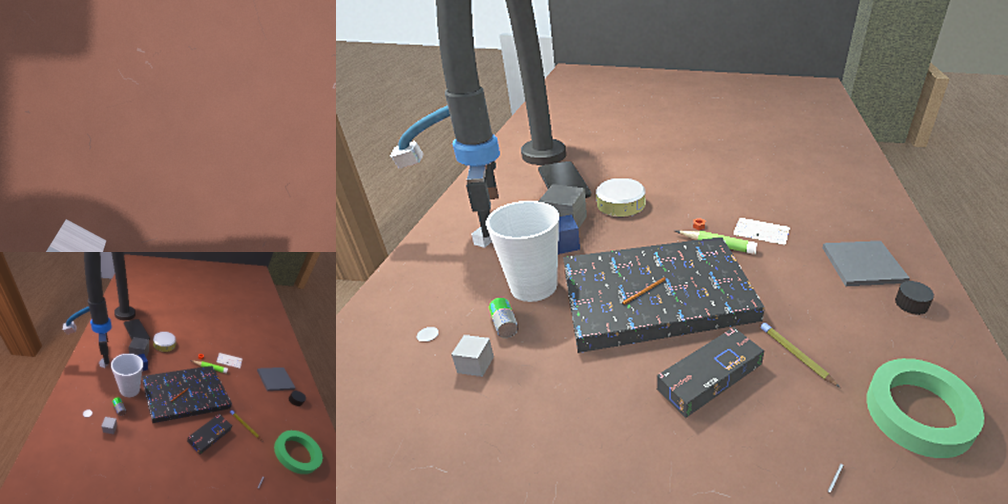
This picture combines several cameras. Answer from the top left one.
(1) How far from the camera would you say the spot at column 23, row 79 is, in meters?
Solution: Approximately 0.121 m.
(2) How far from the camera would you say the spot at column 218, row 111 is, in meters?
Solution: Approximately 0.124 m.
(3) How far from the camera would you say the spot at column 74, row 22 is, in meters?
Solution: Approximately 0.117 m.
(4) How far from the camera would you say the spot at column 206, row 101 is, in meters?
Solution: Approximately 0.124 m.
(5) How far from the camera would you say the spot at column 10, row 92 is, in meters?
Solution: Approximately 0.122 m.
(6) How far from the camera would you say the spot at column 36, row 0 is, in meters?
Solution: Approximately 0.115 m.
